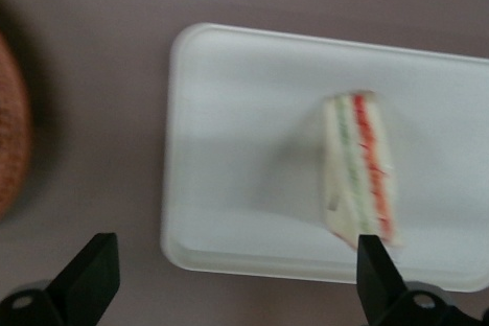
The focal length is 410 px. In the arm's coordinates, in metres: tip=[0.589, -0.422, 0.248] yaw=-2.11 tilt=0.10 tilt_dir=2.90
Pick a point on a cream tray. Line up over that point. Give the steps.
Cream tray: at (238, 124)
Where the gripper would land: (250, 98)
Offset right in the image ≈ -0.012 m
Offset up in the image ≈ -0.026 m
Image right, in the arm's axes = (cos(yaw), sin(yaw)) = (cos(-2.11), sin(-2.11)) = (-0.513, -0.858)
Image up, in the arm's axes = (-sin(yaw), cos(yaw)) = (0.858, -0.513)
Move = offset right * image right + offset up * image up = -0.012 * (-0.513, -0.858) + (-0.026) * (0.858, -0.513) = (-0.016, 0.024) m
Target = tip + move = (0.589, -0.422) + (-0.016, 0.024) = (0.573, -0.398) m
Distance to move = sqrt((-0.016)^2 + 0.024^2) = 0.029 m
Lined up to begin with (within 0.02 m)? 0.029 >= 0.02, so no
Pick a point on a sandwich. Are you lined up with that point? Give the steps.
Sandwich: at (357, 171)
Where the gripper would land: (250, 98)
Offset right in the image ≈ 0.091 m
Offset up in the image ≈ -0.048 m
Image right, in the arm's axes = (cos(yaw), sin(yaw)) = (cos(-2.11), sin(-2.11)) = (-0.513, -0.858)
Image up, in the arm's axes = (-sin(yaw), cos(yaw)) = (0.858, -0.513)
Move = offset right * image right + offset up * image up = 0.091 * (-0.513, -0.858) + (-0.048) * (0.858, -0.513) = (-0.088, -0.053) m
Target = tip + move = (0.589, -0.422) + (-0.088, -0.053) = (0.501, -0.475) m
Distance to move = sqrt((-0.088)^2 + (-0.053)^2) = 0.103 m
Lined up (within 0.02 m)? 0.103 >= 0.02, so no
